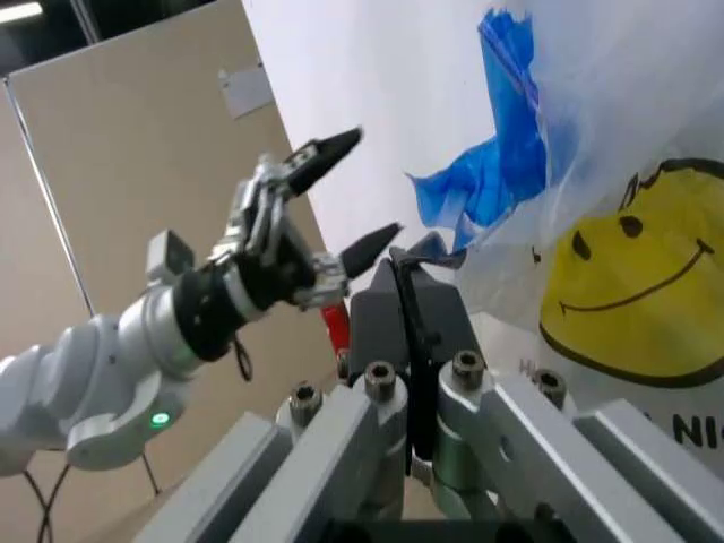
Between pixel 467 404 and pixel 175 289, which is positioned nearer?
pixel 467 404

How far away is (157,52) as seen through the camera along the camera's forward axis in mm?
2114

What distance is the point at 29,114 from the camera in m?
1.933

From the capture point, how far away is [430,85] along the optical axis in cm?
48.1

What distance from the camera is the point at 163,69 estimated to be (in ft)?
6.959

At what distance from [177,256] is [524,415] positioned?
379 millimetres

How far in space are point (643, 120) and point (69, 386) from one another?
48.8cm

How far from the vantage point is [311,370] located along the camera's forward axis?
94.86 inches

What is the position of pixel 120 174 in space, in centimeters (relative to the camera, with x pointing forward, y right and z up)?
(205.3, -135.7, 42.7)

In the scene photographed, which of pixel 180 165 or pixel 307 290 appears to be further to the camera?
pixel 180 165

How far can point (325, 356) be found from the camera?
2451mm

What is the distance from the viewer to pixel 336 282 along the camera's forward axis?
34.8cm

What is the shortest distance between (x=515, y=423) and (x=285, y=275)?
25.6cm

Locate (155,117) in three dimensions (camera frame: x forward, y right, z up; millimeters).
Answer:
(2107, -1188, 690)

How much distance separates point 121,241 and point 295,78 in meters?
1.716

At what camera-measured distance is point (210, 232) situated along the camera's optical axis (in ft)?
7.201

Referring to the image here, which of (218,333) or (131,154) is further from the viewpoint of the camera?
(131,154)

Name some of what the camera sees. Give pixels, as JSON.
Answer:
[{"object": "smiley", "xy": [634, 301]}]
